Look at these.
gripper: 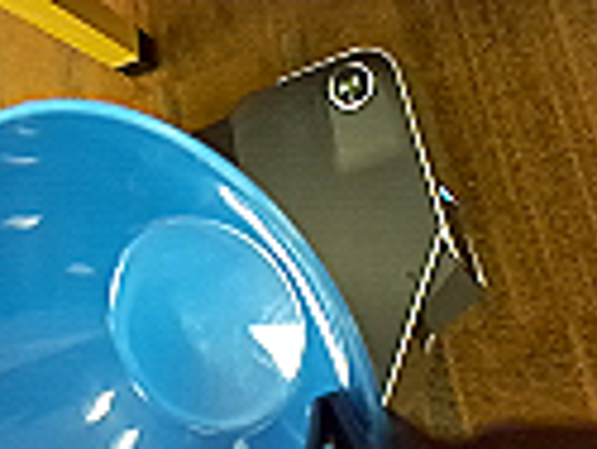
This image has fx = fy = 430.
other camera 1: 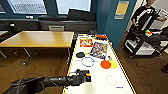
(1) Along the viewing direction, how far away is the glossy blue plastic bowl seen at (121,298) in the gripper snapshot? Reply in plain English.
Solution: The glossy blue plastic bowl seen at (121,298) in the gripper snapshot is at a depth of 19.3 cm.
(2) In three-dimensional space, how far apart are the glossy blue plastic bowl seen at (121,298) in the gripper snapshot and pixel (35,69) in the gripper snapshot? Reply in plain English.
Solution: A string stretched from the glossy blue plastic bowl seen at (121,298) in the gripper snapshot to pixel (35,69) in the gripper snapshot would measure 122.2 cm.
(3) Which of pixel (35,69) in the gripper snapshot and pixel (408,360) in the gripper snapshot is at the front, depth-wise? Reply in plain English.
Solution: For pixel (35,69) in the gripper snapshot versus pixel (408,360) in the gripper snapshot, closer to the camera is pixel (408,360) in the gripper snapshot.
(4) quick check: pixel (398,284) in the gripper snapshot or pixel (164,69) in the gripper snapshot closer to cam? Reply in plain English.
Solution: From the camera's viewpoint, the closer of pixel (398,284) in the gripper snapshot and pixel (164,69) in the gripper snapshot is pixel (398,284) in the gripper snapshot.
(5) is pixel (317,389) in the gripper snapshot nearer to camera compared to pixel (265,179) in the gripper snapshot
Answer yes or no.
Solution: yes
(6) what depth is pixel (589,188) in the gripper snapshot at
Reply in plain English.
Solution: Along the camera's viewing axis, pixel (589,188) in the gripper snapshot is 68.1 cm out.
